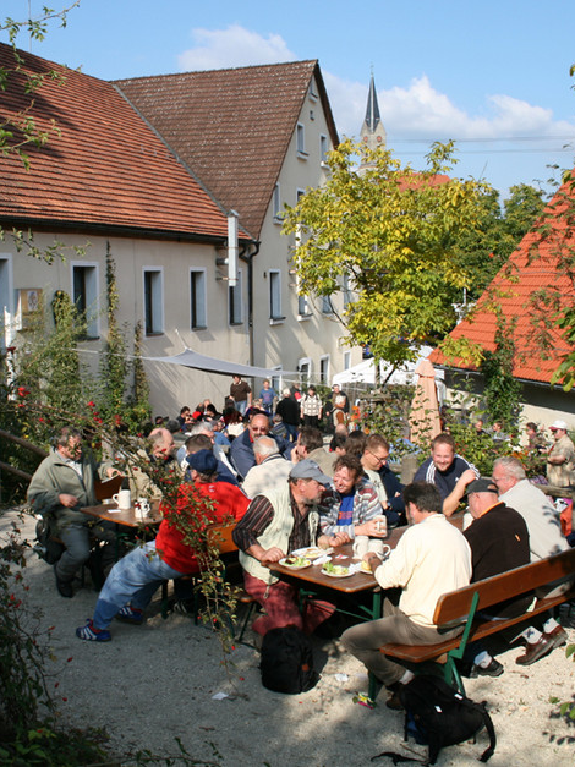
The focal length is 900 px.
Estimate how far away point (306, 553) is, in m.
6.695
